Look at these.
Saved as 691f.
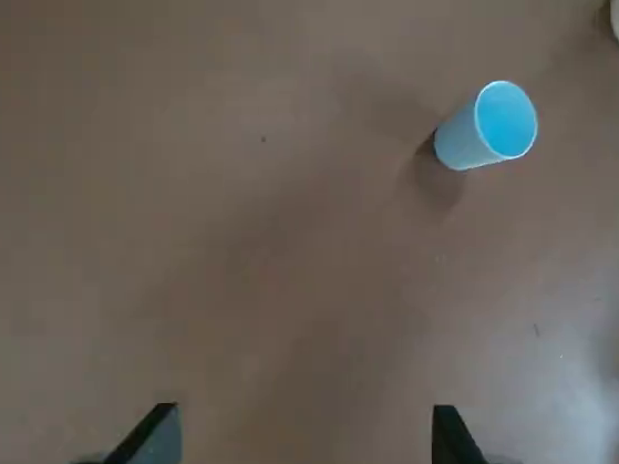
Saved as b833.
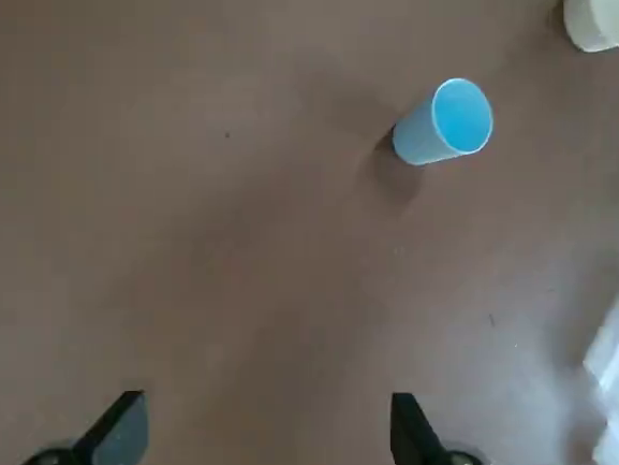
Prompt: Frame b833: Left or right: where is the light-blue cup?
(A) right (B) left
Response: (A) right

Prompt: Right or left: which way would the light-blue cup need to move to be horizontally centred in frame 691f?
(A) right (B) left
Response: (B) left

